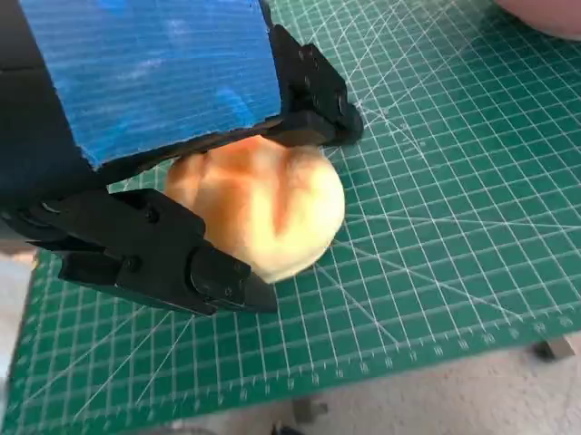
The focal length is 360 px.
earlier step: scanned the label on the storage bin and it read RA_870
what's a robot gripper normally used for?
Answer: it's used for grabbing and holding things so they can be moved.
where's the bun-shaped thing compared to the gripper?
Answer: between its black jaws
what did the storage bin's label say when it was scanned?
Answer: RA_870
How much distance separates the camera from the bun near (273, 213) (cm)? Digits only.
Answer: 13.7
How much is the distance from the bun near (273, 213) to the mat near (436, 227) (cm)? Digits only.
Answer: 7.6
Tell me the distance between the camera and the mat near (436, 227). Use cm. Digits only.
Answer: 16.0
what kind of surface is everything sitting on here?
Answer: it's a green cutting mat with a white grid printed on it.
